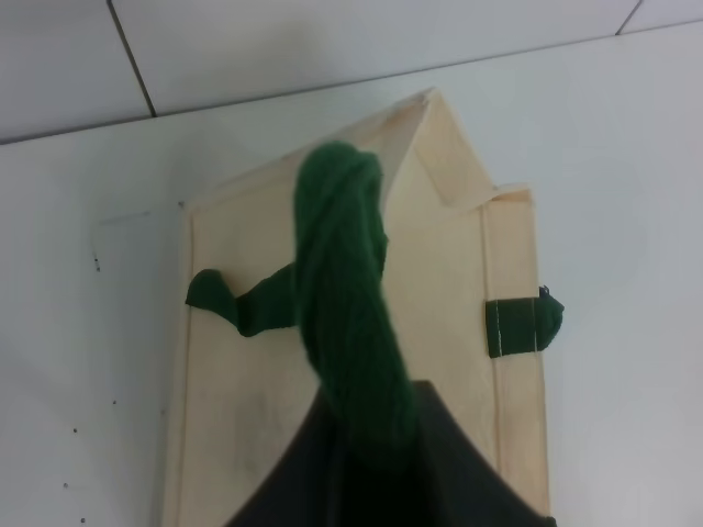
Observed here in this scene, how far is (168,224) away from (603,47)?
1.150ft

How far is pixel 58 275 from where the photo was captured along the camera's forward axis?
42.9 centimetres

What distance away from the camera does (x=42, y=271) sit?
0.429m

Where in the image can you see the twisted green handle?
(346, 318)

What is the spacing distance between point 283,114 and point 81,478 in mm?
269

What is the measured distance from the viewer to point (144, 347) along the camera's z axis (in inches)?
16.66

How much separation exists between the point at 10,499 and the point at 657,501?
401 millimetres

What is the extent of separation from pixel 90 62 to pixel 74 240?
0.115m

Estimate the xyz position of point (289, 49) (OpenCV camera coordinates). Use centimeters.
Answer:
(-4.4, -14.0, 43.0)

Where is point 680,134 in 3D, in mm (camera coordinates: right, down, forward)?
(242, -100, 505)

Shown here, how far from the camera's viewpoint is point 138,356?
0.422 metres

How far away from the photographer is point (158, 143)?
0.457 metres

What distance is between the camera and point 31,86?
0.399 m

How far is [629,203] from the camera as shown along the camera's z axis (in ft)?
1.592

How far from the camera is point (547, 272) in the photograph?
0.466 meters

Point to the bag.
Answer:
(450, 276)
